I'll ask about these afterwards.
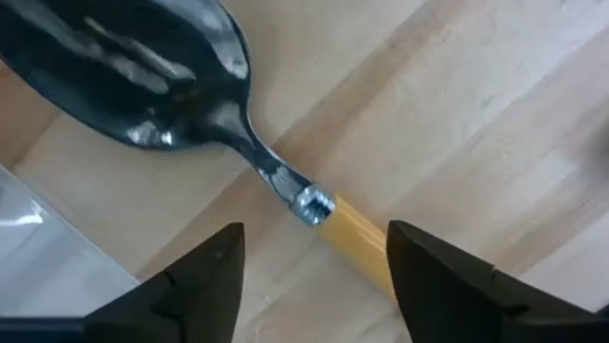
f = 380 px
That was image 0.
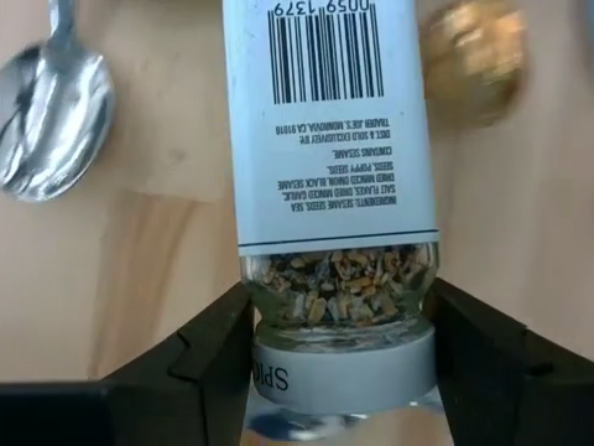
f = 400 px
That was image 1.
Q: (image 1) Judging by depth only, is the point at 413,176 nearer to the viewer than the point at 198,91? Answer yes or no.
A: yes
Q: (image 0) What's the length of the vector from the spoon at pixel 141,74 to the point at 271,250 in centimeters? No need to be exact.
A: 7
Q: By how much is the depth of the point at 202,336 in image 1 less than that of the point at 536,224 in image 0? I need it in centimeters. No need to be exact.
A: 8
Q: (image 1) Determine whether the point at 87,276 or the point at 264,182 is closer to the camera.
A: point at 264,182
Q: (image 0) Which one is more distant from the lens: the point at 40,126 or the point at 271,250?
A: point at 271,250
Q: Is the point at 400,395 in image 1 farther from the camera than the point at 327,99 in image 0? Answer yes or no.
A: no
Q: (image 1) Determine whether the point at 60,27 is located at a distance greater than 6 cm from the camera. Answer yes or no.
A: yes
